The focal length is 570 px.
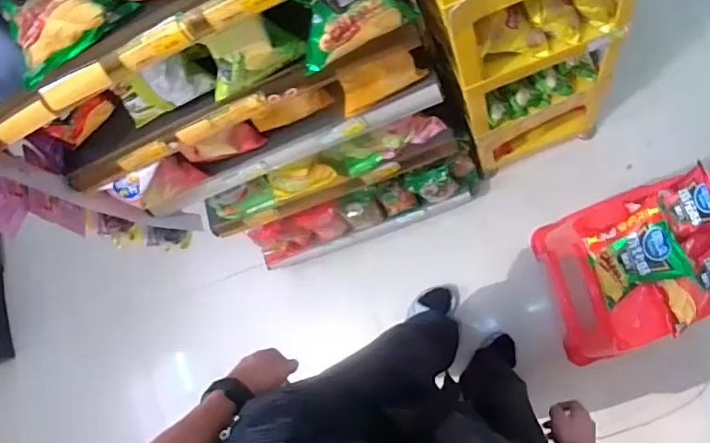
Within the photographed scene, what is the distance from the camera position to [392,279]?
5.324 feet

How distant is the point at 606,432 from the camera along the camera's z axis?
135.6 cm

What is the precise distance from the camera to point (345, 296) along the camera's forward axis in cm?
172.3

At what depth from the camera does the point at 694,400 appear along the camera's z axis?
142.2 centimetres

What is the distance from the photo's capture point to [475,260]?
5.033 ft

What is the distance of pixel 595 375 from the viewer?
147.4 centimetres

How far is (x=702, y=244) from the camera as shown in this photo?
35.35 inches

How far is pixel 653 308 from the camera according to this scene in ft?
3.127
